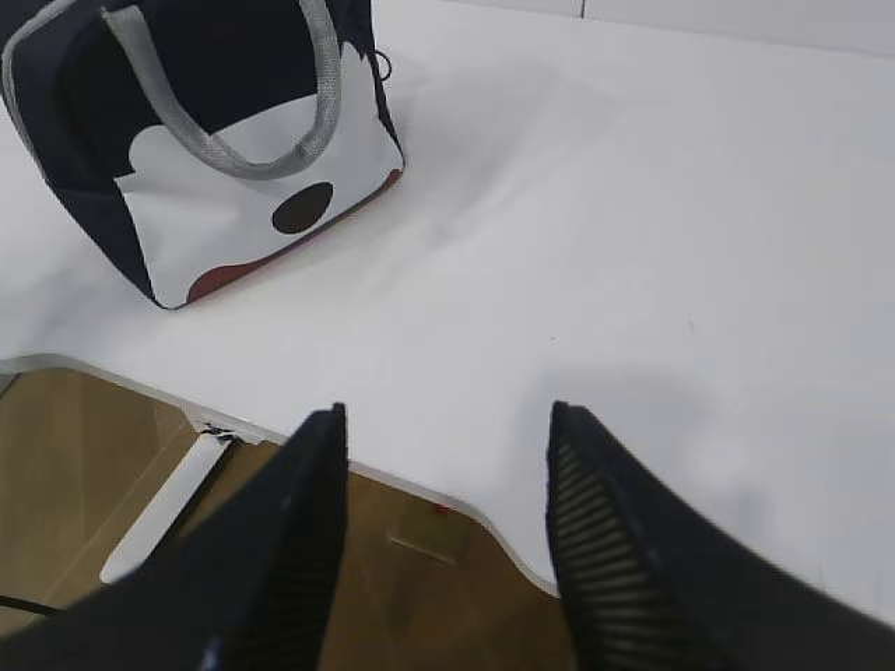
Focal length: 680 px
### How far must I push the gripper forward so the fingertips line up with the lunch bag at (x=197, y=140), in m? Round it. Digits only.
0.32

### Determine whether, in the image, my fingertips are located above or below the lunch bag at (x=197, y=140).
below

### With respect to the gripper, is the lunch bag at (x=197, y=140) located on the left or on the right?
left

